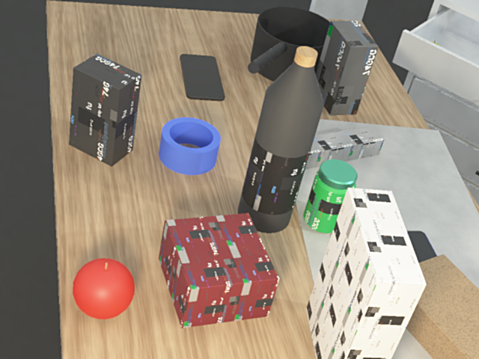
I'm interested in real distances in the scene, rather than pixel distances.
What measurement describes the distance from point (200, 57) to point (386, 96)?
0.400 m

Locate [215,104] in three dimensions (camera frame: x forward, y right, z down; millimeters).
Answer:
(1541, -47, -145)

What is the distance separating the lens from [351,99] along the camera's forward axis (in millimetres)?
1573

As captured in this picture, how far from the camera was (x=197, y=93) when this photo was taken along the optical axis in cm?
154.4

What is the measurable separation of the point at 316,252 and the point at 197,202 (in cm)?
21.2

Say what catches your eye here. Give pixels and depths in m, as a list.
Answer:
- pot (287, 31): 1.744 m

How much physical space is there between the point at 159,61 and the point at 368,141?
1.521ft

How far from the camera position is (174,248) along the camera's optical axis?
43.42 inches

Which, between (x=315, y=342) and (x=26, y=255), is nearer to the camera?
(x=315, y=342)

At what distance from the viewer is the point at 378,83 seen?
1717 mm

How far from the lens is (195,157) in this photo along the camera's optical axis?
133.7cm

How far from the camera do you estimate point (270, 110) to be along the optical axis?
45.37 inches

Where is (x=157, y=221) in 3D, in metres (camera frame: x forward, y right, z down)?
(1.257, -0.129, 0.065)

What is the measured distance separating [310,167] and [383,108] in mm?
297

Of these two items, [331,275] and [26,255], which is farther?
[26,255]

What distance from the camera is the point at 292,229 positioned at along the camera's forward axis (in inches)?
51.15

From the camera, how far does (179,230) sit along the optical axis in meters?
1.131
